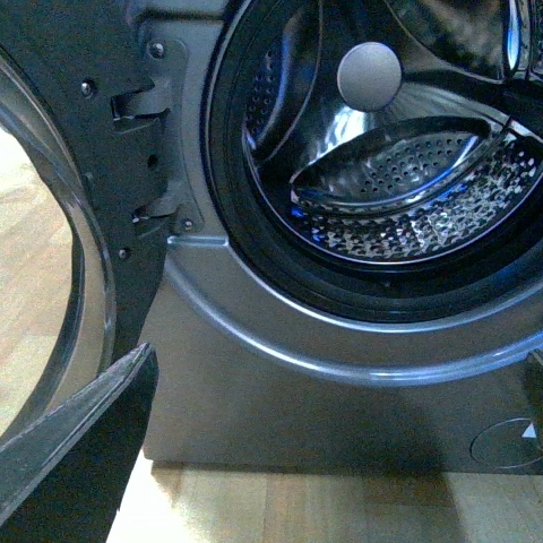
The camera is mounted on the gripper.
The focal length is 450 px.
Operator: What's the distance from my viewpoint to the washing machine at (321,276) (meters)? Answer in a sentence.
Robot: From where the picture was taken, the washing machine at (321,276) is about 0.492m away.
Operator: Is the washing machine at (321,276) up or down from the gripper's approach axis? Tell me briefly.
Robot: The gripper should go down.
